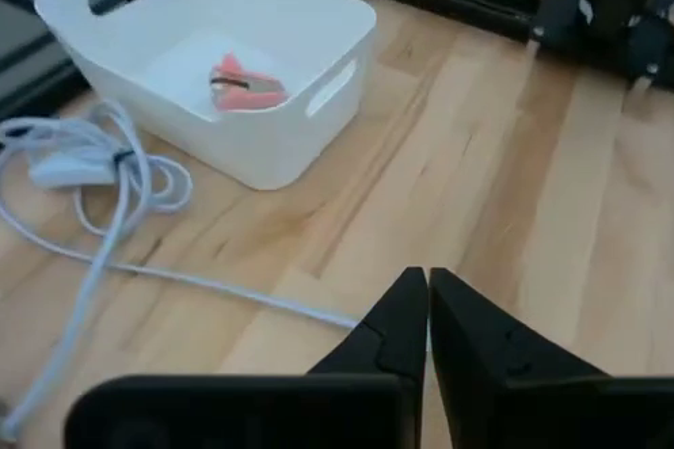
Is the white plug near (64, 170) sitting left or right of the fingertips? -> left
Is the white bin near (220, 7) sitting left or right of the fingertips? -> left
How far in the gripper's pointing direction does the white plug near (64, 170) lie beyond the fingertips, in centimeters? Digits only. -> 16.6
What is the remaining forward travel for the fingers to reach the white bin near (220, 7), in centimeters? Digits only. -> 30.9
